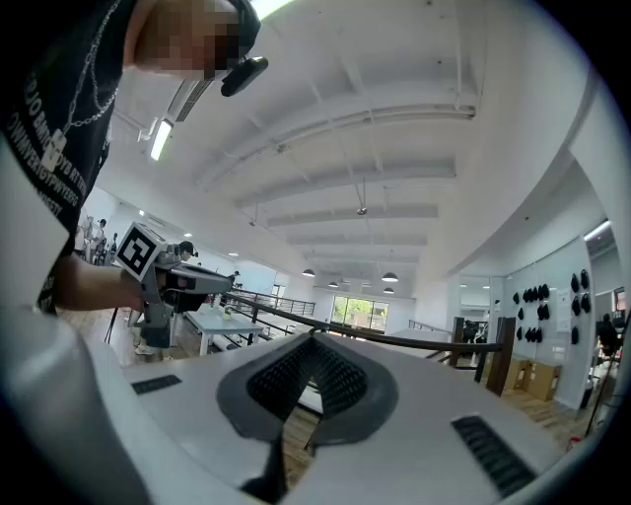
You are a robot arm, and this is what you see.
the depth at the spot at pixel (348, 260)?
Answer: Around 6.16 m
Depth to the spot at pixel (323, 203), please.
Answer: Around 3.88 m
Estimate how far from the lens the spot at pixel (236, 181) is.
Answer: Around 3.32 m
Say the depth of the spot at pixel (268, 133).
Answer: Around 1.86 m
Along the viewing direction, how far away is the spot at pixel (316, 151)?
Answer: Around 2.30 m
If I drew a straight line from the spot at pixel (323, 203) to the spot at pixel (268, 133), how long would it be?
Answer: Around 2.28 m
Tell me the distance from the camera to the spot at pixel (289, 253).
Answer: Around 6.10 m
